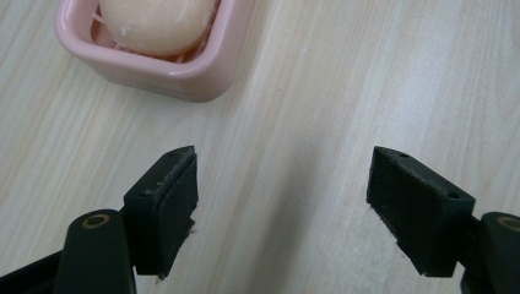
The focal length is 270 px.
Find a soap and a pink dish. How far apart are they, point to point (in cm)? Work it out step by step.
Soap: pixel (157, 27), depth ≈ 11.9 cm
Pink dish: pixel (191, 76), depth ≈ 12.3 cm
Offset across the image ≈ 2.6 cm
Depth offset = 12.3 - 11.9 = 0.4 cm
Total distance = sqrt(offset across the image^2 + depth offset^2) = sqrt(2.6^2 + 0.4^2) = 2.6 cm
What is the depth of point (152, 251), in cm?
6.9
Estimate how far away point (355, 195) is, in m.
0.14
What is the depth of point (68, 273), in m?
0.05
